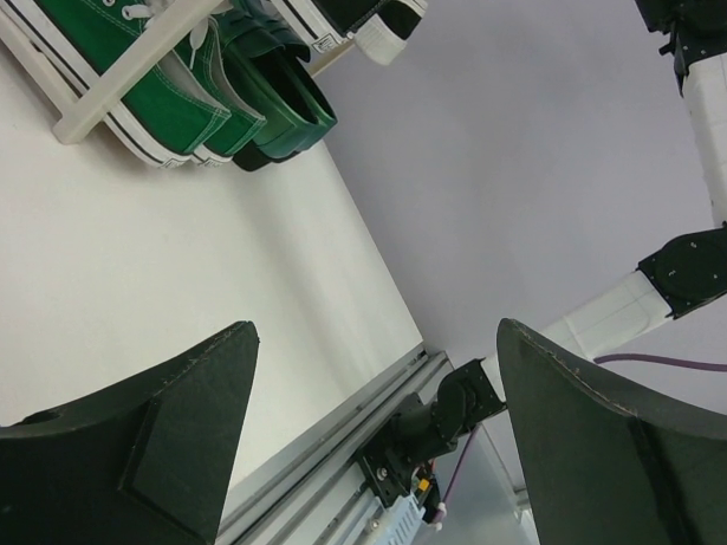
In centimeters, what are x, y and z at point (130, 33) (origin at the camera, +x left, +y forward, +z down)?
(17.9, 35.6, -18.4)

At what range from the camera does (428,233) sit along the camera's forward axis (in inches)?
33.16

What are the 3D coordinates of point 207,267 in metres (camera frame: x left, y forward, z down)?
(0.148, 0.441, -0.005)

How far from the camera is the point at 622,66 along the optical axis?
0.695 meters

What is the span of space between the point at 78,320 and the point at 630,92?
2.555ft

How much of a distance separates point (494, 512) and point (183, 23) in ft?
2.495

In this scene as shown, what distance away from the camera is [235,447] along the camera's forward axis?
0.128 m

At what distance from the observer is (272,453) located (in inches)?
15.86

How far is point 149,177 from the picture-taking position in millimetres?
431

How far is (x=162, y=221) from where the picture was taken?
418 mm

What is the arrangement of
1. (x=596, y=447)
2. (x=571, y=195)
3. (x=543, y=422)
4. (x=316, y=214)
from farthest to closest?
(x=571, y=195) → (x=316, y=214) → (x=543, y=422) → (x=596, y=447)

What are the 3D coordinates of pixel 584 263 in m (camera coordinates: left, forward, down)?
(-0.366, 0.754, -0.016)

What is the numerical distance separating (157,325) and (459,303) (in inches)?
23.01

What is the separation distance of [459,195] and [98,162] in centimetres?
58.0

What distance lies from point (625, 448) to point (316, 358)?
1.539 feet

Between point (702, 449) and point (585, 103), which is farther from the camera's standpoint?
point (585, 103)

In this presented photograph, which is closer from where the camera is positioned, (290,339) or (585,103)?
(290,339)

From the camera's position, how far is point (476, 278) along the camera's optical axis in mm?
823

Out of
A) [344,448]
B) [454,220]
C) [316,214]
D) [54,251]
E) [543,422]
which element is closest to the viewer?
[543,422]

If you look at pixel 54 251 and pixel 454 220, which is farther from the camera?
pixel 454 220

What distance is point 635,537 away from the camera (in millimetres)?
71

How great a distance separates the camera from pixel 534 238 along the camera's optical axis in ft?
2.550

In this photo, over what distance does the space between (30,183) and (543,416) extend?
368 mm
